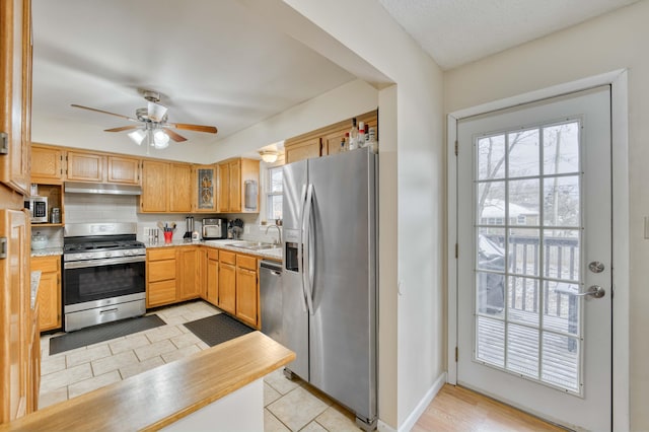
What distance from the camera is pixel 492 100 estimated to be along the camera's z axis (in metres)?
2.04

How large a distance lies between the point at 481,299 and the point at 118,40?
3.18 metres

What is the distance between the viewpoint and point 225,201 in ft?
14.2

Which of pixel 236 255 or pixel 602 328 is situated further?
pixel 236 255

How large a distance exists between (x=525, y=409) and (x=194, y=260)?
4.12 m

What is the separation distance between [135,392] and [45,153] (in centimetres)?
415

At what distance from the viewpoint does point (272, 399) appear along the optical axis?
2.10 metres

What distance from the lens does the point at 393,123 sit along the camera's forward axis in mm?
1744

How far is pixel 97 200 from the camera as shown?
3.93 m

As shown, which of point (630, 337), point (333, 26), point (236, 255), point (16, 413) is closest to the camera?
point (16, 413)

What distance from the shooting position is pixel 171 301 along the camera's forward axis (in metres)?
3.99

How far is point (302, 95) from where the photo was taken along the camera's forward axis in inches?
107

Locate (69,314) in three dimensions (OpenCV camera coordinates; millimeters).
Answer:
(-2927, 1135, 3213)

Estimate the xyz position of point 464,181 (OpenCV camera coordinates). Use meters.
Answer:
(1.12, -0.28, 2.23)

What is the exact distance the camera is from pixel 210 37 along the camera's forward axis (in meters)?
1.85

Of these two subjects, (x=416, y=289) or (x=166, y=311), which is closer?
(x=416, y=289)

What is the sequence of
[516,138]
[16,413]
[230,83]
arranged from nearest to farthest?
[16,413] < [516,138] < [230,83]

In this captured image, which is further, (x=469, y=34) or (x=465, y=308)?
(x=465, y=308)

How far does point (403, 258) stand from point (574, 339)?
1211mm

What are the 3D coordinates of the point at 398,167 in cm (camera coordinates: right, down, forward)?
(46, -30, 173)

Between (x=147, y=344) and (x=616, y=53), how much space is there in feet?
14.5

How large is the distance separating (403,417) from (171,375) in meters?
1.60

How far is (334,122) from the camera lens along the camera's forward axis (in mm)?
2531
